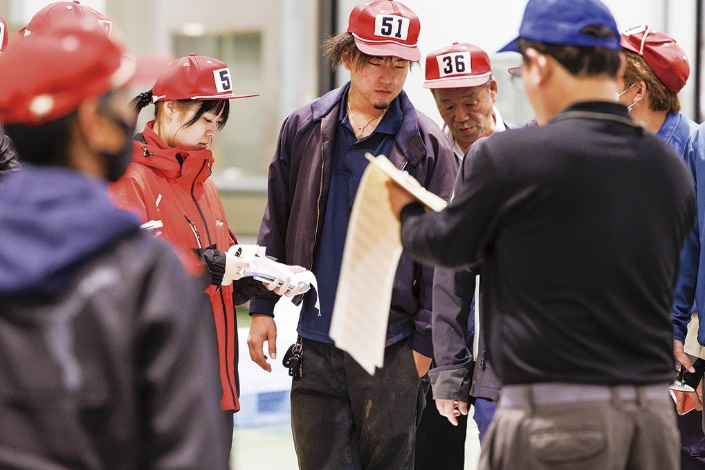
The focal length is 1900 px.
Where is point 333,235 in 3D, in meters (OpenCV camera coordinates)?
(-0.06, 0.00, 5.96)

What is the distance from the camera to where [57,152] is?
99.9 inches

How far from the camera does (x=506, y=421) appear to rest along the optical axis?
358 centimetres

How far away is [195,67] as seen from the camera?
5530mm

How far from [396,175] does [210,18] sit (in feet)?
45.5

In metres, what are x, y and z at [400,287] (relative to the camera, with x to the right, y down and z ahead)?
(0.15, 0.16, 5.85)

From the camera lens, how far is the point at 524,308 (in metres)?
3.51

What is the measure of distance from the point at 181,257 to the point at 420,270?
10.7ft

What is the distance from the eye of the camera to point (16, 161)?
5.58m

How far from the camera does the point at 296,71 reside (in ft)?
53.8

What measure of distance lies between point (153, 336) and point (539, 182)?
1158mm

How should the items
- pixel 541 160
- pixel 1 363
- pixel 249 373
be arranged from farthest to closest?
pixel 249 373 → pixel 541 160 → pixel 1 363

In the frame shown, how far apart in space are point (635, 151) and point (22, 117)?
1.42 meters

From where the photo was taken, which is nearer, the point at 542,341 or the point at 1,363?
the point at 1,363

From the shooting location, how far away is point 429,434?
645 centimetres

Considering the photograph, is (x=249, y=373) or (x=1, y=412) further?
(x=249, y=373)

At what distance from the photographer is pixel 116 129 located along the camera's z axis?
2.60 metres

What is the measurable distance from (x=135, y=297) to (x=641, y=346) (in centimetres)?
138

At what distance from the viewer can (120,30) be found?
16.9 meters

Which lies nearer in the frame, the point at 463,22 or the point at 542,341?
the point at 542,341

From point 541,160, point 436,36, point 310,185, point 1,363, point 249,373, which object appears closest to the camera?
point 1,363

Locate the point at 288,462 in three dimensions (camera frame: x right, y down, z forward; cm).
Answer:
(-32, 114, 949)

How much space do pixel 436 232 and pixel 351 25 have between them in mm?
2569
